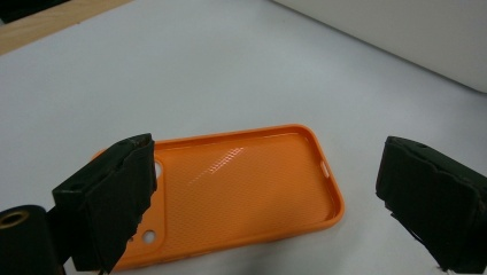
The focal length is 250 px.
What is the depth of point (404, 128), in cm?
19.6
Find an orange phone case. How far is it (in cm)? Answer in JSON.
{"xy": [247, 191], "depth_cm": 16.1}
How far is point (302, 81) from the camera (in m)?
0.222
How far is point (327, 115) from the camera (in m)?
0.202
